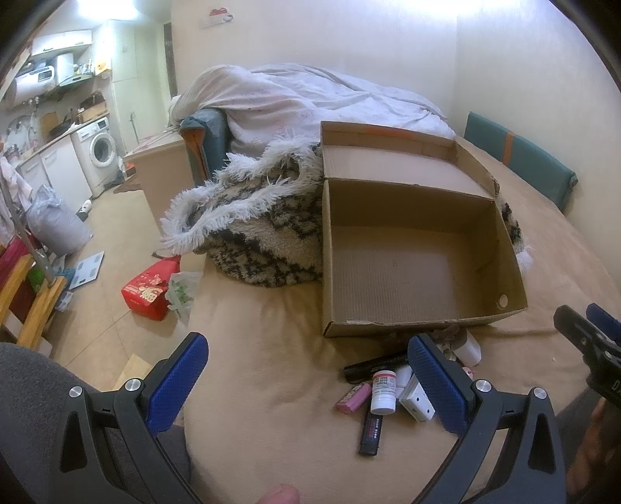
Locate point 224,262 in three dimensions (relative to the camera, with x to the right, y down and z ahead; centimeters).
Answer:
(-13.1, -0.2, 35.6)

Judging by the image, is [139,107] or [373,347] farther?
[139,107]

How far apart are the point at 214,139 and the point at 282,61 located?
4.221 feet

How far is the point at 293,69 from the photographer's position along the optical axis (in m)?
1.13

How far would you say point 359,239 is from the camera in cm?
37.1

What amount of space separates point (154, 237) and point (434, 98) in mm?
2230

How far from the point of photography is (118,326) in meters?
0.77

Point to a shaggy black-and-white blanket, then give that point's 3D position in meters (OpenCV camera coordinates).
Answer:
[256,221], at (-0.076, -0.062, 0.340)

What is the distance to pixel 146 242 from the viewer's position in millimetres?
1178

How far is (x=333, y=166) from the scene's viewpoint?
0.33 metres

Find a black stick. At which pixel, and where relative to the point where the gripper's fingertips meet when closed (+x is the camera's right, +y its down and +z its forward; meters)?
[372,428], offset (0.068, 0.142, 0.074)

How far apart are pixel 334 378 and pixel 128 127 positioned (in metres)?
3.33

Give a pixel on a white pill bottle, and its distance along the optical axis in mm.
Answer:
(383, 392), 216 mm

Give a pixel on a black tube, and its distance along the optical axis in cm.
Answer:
(375,366), 25.1 cm

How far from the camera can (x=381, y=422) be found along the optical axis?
0.22 m

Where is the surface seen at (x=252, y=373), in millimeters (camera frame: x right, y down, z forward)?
(-67, 132, 261)

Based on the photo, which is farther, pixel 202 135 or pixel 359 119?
pixel 359 119

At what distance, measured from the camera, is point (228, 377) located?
255 millimetres

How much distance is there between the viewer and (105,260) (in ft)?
3.51

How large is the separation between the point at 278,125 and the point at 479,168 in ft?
1.50

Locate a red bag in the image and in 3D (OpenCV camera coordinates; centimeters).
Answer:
[150, 291], at (-63.2, 11.0, 79.8)

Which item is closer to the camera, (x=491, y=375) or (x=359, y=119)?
(x=491, y=375)
